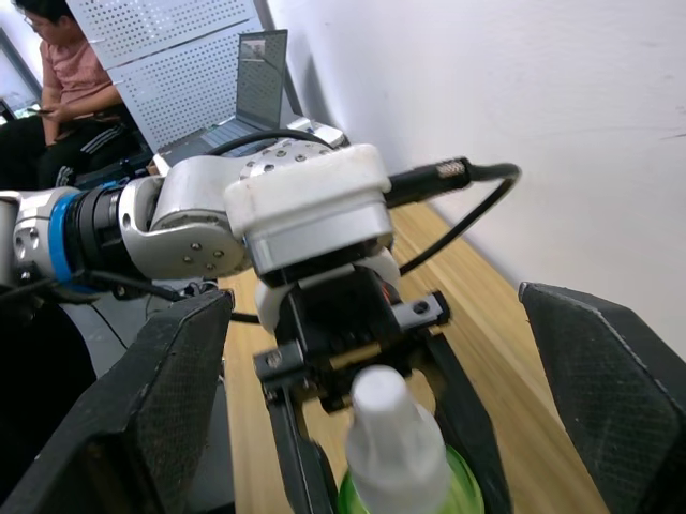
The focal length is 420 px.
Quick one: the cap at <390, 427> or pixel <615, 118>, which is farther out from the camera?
Pixel <615, 118>.
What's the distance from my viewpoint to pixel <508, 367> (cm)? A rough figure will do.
~34 cm.
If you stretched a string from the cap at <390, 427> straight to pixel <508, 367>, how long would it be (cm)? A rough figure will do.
~28 cm.
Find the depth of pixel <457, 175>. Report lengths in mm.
~137 mm.
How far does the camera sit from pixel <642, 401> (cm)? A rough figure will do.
~6 cm.
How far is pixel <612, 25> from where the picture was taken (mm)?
~207 mm.
